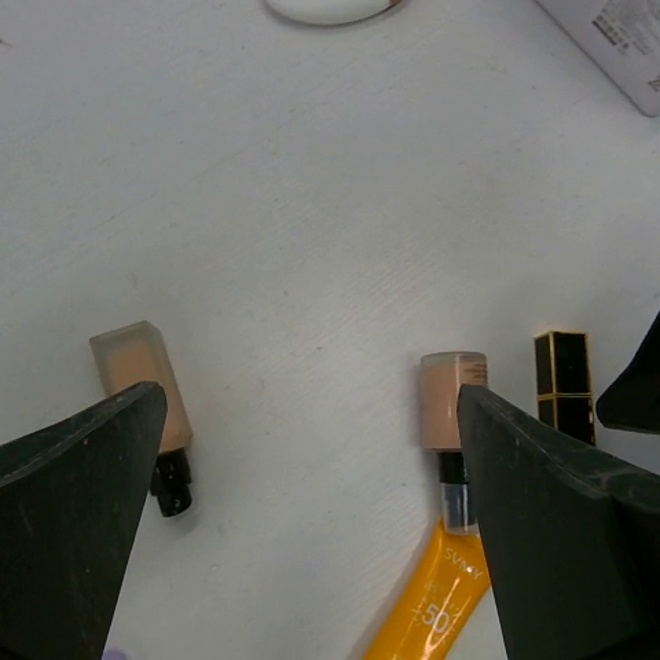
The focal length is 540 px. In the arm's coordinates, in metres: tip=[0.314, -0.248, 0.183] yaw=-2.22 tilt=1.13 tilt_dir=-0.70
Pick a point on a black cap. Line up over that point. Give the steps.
Black cap: pixel (171, 477)
Going straight down, the gripper lands at: (293, 432)
Error right in the image ~ -0.063 m
Error up in the image ~ -0.024 m
Image right, in the arm's axes = (cos(yaw), sin(yaw)) = (cos(-2.22), sin(-2.22)) = (-0.605, -0.797)
Image up, in the arm's axes = (-sin(yaw), cos(yaw)) = (0.797, -0.605)
Move = error right * image right + error up * image up = -0.063 * (-0.605, -0.797) + (-0.024) * (0.797, -0.605) = (0.019, 0.065) m
Target = tip + move = (0.314, -0.248) + (0.019, 0.065) = (0.333, -0.183) m
Distance to move = sqrt(0.019**2 + 0.065**2) = 0.068 m
Lined up before the move (within 0.02 m)? 0.068 >= 0.02, so no
